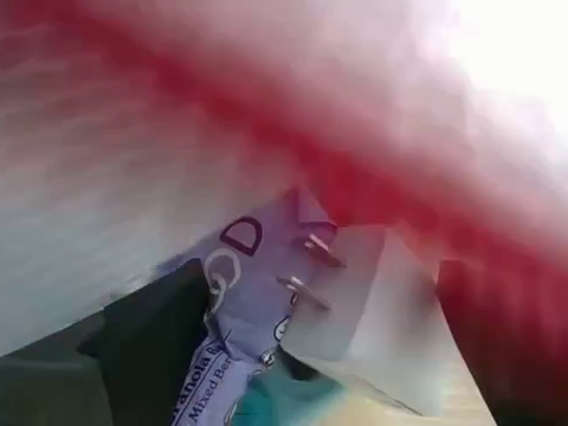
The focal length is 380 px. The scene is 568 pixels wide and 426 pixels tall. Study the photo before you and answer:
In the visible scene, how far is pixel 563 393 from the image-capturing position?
0.208ft

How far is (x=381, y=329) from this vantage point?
0.096m

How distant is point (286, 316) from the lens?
0.317 feet

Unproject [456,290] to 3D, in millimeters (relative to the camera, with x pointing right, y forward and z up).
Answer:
(43, 95, -19)

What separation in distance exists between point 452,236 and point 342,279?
109mm

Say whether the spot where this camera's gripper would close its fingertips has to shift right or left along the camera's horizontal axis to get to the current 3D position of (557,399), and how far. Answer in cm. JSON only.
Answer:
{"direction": "right", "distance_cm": 3.5}

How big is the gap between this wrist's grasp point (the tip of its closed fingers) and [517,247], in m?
0.133

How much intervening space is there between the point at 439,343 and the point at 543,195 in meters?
0.145

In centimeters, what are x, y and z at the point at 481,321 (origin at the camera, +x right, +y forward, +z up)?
(4.5, 8.5, -2.5)

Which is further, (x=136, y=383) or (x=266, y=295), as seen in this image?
(x=266, y=295)

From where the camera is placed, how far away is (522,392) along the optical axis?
7.3cm

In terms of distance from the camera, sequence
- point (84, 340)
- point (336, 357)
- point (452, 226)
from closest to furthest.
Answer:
point (84, 340)
point (336, 357)
point (452, 226)

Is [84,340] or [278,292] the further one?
[278,292]

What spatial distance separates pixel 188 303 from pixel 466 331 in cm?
6.7

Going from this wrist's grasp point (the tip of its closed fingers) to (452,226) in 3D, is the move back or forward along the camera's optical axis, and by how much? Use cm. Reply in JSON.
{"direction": "forward", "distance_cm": 7.7}

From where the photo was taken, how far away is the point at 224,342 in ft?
0.309

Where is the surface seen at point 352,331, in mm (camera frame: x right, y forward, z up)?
(16, 90, -28)

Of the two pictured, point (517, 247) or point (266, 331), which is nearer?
point (266, 331)

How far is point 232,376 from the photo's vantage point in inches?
3.60

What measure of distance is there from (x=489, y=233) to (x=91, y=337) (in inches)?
7.24

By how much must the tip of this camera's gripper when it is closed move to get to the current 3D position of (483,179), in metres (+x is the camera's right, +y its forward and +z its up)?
(0.093, 0.090, 0.037)

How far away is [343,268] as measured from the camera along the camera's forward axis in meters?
0.100

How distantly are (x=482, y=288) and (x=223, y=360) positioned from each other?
0.208 ft

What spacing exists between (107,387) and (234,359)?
0.126 ft

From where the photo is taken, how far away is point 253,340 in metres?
0.094

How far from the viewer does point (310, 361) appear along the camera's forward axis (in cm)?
9.1

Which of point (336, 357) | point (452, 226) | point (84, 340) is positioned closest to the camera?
point (84, 340)
